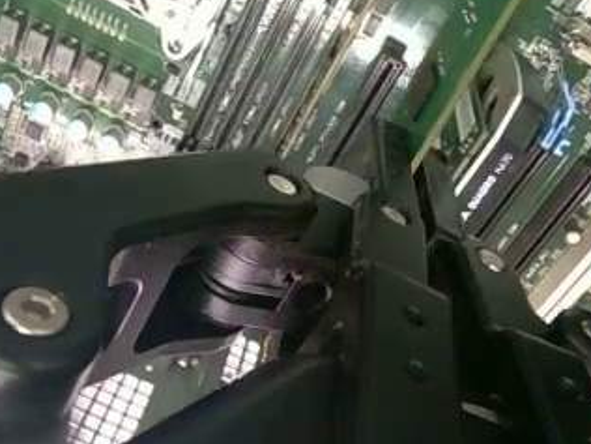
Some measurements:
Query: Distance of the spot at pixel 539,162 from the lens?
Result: The distance between the camera and the spot at pixel 539,162 comes out to 25.5 centimetres.
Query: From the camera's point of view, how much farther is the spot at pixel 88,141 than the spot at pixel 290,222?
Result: The extra depth of the spot at pixel 88,141 over the spot at pixel 290,222 is 16.5 centimetres.
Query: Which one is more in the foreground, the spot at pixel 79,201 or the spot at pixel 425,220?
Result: Between the spot at pixel 79,201 and the spot at pixel 425,220, the one more in the foreground is the spot at pixel 79,201.
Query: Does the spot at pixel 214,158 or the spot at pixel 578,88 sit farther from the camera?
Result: In terms of distance to the camera, between the spot at pixel 214,158 and the spot at pixel 578,88 the larger belongs to the spot at pixel 578,88.
